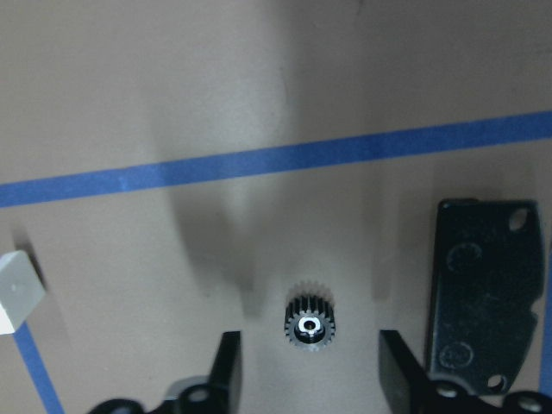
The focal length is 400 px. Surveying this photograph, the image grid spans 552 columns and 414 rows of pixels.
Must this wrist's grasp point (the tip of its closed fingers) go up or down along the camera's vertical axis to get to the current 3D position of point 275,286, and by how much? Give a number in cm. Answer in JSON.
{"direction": "up", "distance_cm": 2.4}

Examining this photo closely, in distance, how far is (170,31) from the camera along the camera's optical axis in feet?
0.464

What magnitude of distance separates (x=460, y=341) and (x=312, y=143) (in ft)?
0.335

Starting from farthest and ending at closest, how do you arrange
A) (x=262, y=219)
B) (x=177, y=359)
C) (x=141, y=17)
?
(x=177, y=359) → (x=262, y=219) → (x=141, y=17)

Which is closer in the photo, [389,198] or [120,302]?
[389,198]

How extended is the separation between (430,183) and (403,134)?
2.2 centimetres

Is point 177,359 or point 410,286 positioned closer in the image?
point 410,286

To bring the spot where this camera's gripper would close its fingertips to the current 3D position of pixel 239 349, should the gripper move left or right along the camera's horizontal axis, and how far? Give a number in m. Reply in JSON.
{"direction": "left", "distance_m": 0.027}

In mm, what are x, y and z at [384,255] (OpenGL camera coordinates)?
(44, -19, -165)

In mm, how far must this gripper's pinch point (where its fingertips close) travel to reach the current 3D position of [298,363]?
30

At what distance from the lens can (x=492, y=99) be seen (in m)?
0.142

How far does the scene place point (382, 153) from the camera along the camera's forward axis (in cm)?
15.1

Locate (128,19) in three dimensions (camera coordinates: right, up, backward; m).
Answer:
(-0.053, 0.067, -0.141)

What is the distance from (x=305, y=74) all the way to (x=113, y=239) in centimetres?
10.4

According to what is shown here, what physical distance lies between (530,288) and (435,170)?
0.060 m

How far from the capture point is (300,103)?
147 mm

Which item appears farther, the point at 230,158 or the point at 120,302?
the point at 120,302

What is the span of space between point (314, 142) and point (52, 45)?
0.102m

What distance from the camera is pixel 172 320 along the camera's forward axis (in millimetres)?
182

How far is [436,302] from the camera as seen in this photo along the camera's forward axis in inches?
6.30

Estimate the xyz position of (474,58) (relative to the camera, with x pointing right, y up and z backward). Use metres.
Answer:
(0.068, 0.052, -0.138)

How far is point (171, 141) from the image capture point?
155 millimetres

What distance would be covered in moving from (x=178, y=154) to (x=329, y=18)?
2.91 inches

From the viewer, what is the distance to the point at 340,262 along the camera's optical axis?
16.7 cm

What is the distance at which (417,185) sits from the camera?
0.506 ft

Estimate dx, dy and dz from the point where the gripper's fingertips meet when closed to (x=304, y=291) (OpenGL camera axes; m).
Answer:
(-0.001, 0.021, -0.013)

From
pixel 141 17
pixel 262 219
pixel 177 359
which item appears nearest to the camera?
pixel 141 17
